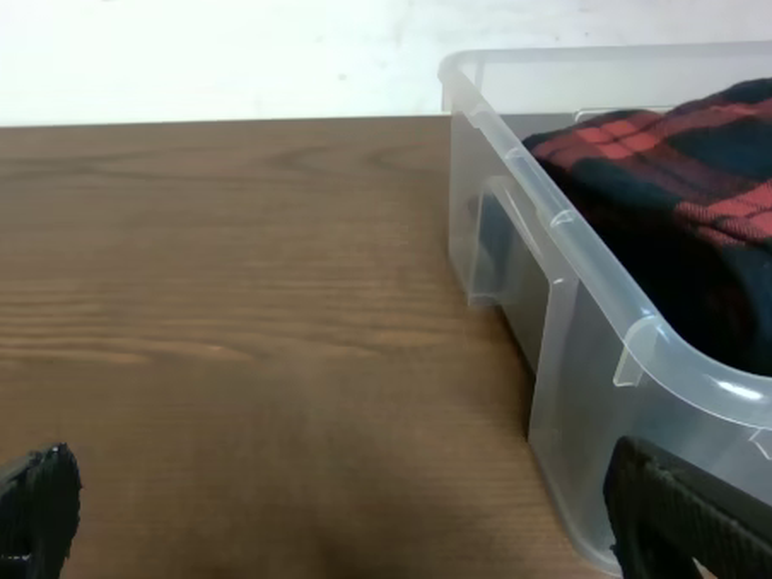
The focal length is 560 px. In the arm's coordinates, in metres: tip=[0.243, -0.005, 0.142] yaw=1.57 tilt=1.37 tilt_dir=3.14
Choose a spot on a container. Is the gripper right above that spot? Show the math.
Container: at (583, 333)
Going straight down, the gripper lands: below the picture
Offset right in the picture ≈ 0.094 m
Offset up in the picture ≈ 0.095 m
Picture right, in the arm's axes = (cos(yaw), sin(yaw)) = (cos(1.57), sin(1.57)) = (0.001, 1.000)
Picture up, in the arm's axes = (-sin(yaw), cos(yaw)) = (-1.000, 0.001)
Move = offset right × picture right + offset up × picture up = 0.094 × (0.001, 1.000) + 0.095 × (-1.000, 0.001) = (-0.095, 0.094) m
New position = tip + move = (0.243, -0.005) + (-0.095, 0.094) = (0.148, 0.089) m
Length of the move = √((-0.095)² + 0.094²) = 0.134 m
Lined up (within 0.02 m)? 0.134 ≥ 0.02, so no
